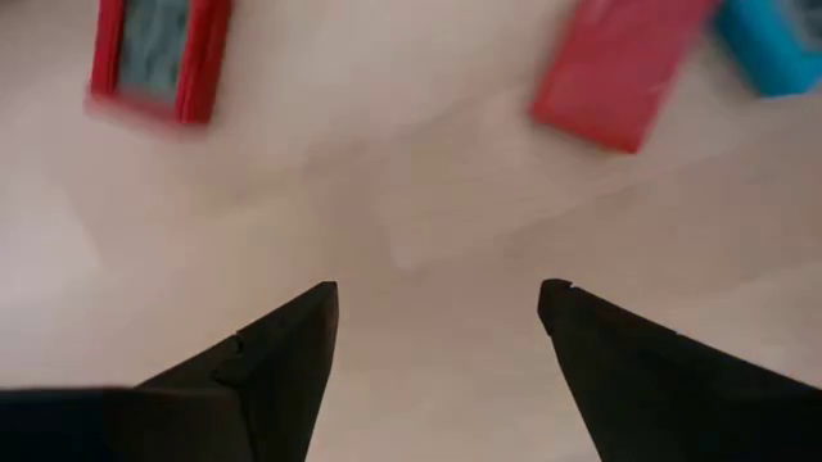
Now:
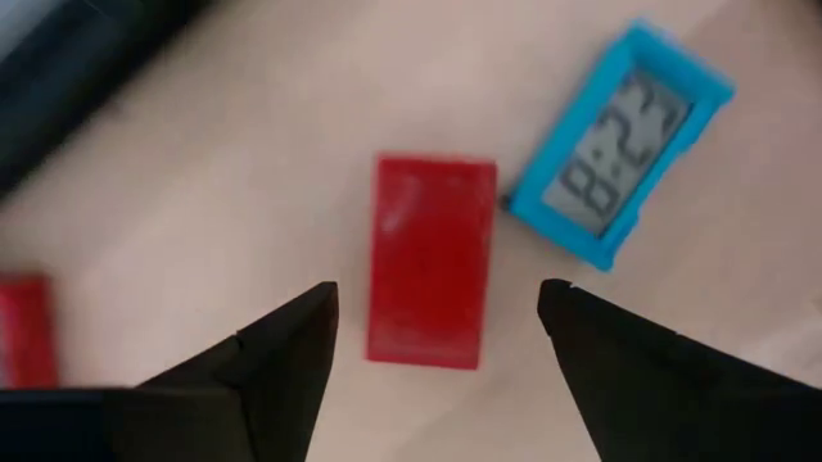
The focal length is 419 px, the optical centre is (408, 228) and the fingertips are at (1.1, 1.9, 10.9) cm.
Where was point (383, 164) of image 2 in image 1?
out of view
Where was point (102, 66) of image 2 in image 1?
out of view
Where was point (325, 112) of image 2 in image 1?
out of view
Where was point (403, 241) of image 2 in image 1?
out of view
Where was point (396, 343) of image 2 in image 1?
[563, 104]
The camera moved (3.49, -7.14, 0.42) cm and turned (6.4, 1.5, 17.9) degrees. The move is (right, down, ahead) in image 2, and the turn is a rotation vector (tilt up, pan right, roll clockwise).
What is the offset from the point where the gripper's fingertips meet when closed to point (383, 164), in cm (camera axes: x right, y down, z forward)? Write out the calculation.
Same point in image 1: out of view, so can't triangulate
Depth ≈ 11.8 cm
Right of the camera = (x − centre x) × depth / focal length = (383 − 408) × 11.8 / 419 = -0.7 cm
Down from the camera = (y − centre y) × depth / focal length = (164 − 228) × 11.8 / 419 = -1.8 cm
From the fingertips = (right, down, depth) − fingertips = (-0.7, -1.8, 11.8) − (1.1, 1.9, 10.9) = (-1.8, -3.7, 0.9) cm
If I closed now, would that point be between the fingertips? no
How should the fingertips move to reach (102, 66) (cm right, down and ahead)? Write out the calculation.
Same point in image 1: out of view, so can't triangulate
Depth ≈ 11.9 cm
Right of the camera = (x − centre x) × depth / focal length = (102 − 408) × 11.9 / 419 = -8.7 cm
Down from the camera = (y − centre y) × depth / focal length = (66 − 228) × 11.9 / 419 = -4.6 cm
From the fingertips = (right, down, depth) − fingertips = (-8.7, -4.6, 11.9) − (1.1, 1.9, 10.9) = (-9.8, -6.5, 1.0) cm
If I closed now, would that point be between the fingertips? no
